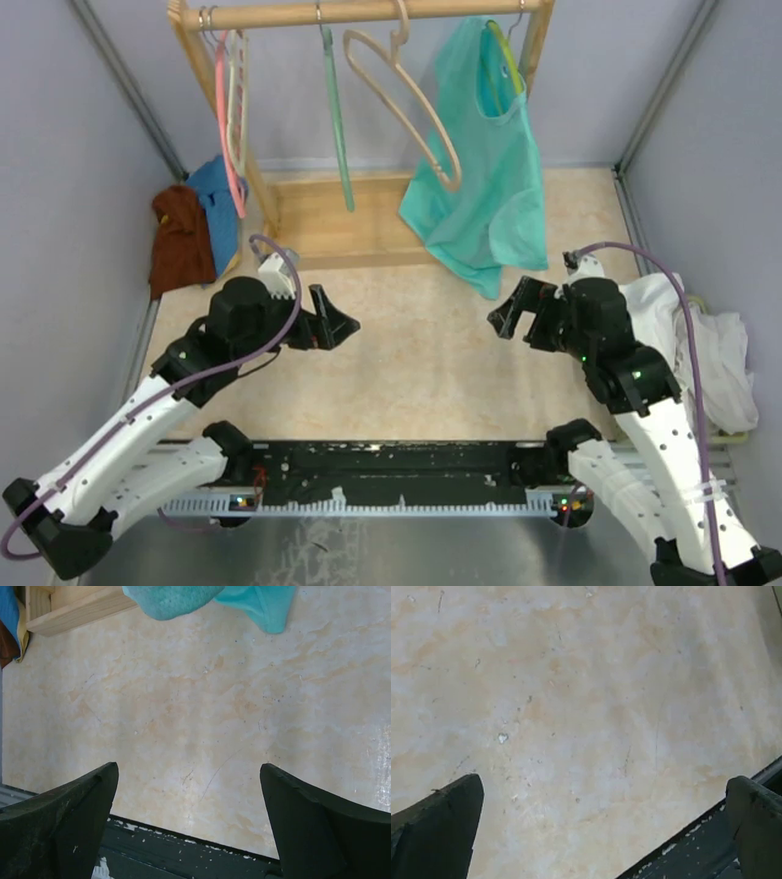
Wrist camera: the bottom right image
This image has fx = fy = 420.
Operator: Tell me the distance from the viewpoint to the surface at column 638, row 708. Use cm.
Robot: 43.7 centimeters
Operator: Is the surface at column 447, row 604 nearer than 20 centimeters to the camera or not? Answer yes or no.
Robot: no
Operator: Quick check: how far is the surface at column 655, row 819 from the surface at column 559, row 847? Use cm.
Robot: 11.3 centimeters
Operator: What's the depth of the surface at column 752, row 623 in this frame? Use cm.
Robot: 55.6 centimeters
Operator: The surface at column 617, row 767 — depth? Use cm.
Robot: 41.6 centimeters
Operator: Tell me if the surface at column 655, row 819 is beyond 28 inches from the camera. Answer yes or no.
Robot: no
